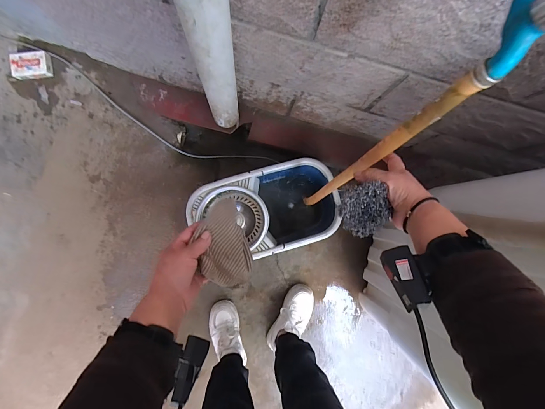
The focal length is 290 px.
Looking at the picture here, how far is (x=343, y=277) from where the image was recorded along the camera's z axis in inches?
43.53

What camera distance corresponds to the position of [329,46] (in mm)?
532

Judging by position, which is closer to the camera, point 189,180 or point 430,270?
point 430,270

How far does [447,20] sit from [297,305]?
0.871 metres

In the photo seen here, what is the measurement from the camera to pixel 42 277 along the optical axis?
2.863ft

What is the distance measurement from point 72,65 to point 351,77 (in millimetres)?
846

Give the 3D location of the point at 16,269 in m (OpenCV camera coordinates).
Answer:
(-0.766, 0.195, 0.860)

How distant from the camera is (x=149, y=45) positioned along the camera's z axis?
2.318 feet

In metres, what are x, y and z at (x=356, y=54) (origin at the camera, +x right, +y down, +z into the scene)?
(0.157, -0.279, 0.536)

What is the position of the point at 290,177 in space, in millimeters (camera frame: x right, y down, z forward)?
(64, -96, 1011)

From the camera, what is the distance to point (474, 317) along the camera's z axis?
24.9 centimetres

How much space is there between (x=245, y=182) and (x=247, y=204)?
0.398ft

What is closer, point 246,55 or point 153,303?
point 153,303

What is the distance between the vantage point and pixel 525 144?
71.8 centimetres

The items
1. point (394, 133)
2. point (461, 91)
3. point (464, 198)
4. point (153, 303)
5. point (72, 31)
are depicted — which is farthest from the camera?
point (72, 31)

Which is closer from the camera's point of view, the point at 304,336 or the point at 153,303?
the point at 153,303

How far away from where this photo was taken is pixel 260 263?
108.1cm

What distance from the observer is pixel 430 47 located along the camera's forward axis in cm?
45.7

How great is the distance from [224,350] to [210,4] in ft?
3.094

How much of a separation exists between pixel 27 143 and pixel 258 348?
102.3 centimetres

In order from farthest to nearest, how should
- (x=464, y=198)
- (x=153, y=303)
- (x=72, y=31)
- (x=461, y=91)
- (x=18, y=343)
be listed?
(x=18, y=343) > (x=72, y=31) > (x=464, y=198) > (x=153, y=303) > (x=461, y=91)

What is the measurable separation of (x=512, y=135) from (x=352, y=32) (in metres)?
0.505

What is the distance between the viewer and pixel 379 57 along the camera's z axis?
528 millimetres
